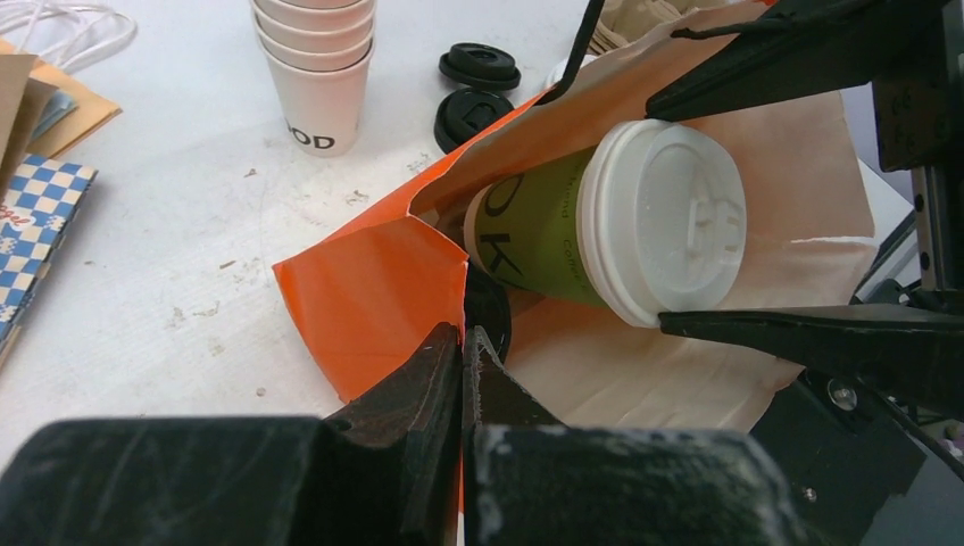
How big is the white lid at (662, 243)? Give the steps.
True size ~ 7.4 cm
Endpoints: (662, 122), (662, 311)
Apparent size = 311 - 122 = 189 px
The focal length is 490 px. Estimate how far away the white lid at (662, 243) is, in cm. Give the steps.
Depth = focal length * true size / apparent size = 490 * 7.4 / 189 = 19.2 cm
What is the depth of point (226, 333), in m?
0.370
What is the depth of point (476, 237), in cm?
25.5
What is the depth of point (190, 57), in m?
0.477
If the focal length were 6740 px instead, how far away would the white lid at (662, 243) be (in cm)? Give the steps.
Depth = focal length * true size / apparent size = 6740 * 7.4 / 189 = 263.9 cm
